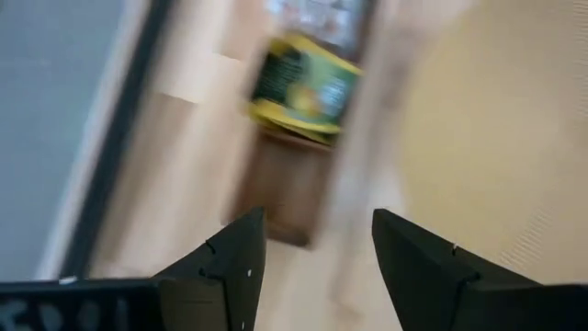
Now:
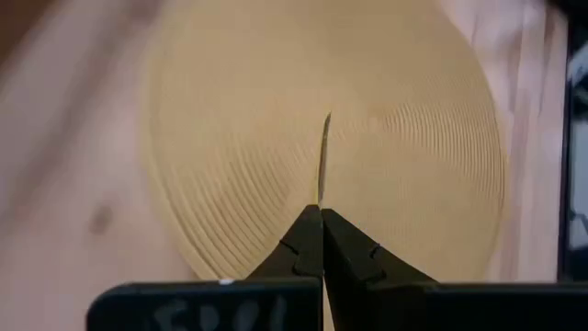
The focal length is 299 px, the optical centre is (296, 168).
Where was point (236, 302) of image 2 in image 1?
on the gripper
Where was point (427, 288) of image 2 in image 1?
on the gripper
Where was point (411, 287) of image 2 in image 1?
on the gripper
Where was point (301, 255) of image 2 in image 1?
on the gripper
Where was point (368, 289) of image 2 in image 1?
on the gripper
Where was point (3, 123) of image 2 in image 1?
[339, 191]
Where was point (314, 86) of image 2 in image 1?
[529, 125]
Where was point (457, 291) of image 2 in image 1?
on the gripper
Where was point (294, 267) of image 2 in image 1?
on the gripper
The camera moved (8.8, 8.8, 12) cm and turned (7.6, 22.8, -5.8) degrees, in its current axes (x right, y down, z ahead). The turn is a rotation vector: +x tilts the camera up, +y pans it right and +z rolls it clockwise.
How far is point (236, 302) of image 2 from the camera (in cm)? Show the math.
Match in image 1: it moves with the camera, so can't triangulate
Depth by eye ≈ 3.5 cm
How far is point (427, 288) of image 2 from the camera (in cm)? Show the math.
Match in image 1: it moves with the camera, so can't triangulate
Depth by eye ≈ 3.8 cm
